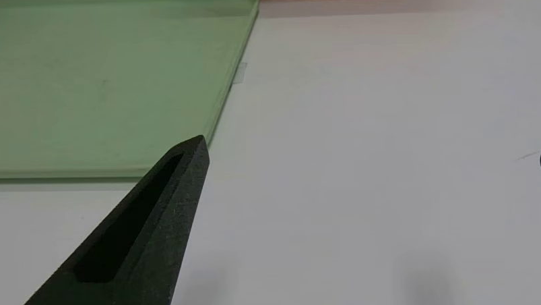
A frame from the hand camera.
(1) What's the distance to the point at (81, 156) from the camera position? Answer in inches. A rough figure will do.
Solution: 12 in
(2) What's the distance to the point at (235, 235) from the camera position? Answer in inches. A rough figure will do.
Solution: 9 in
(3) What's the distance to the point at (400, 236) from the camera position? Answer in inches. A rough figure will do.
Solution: 9 in
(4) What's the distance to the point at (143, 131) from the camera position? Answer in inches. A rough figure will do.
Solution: 13 in
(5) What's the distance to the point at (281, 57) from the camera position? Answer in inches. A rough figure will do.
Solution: 15 in
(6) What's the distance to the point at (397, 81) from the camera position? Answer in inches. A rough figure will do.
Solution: 13 in
